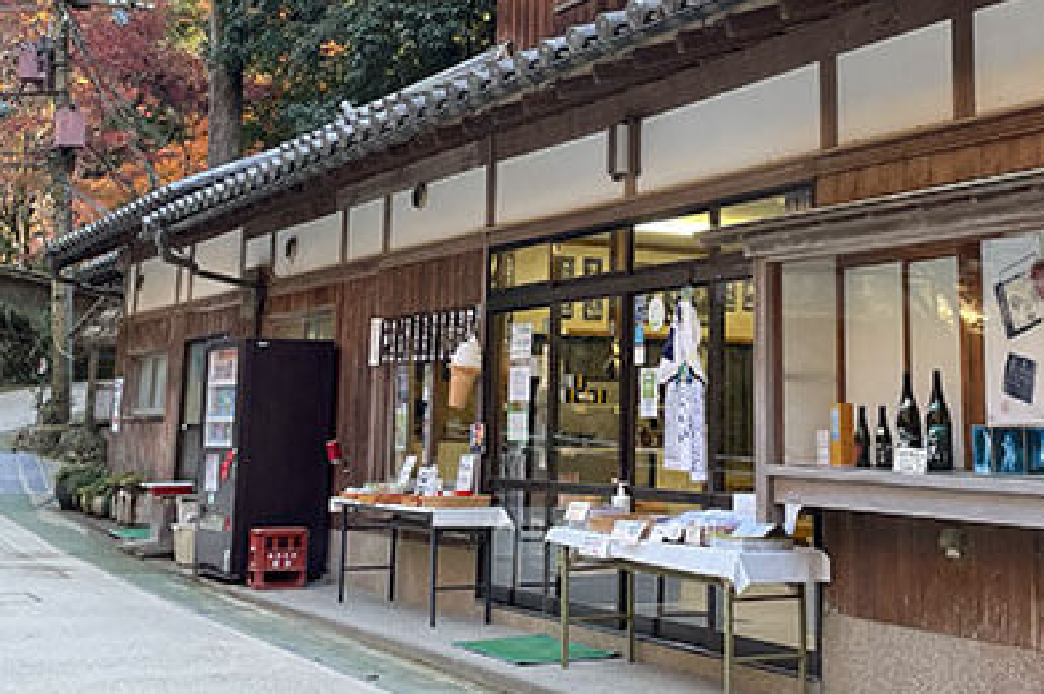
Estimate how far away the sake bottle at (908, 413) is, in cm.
641.0
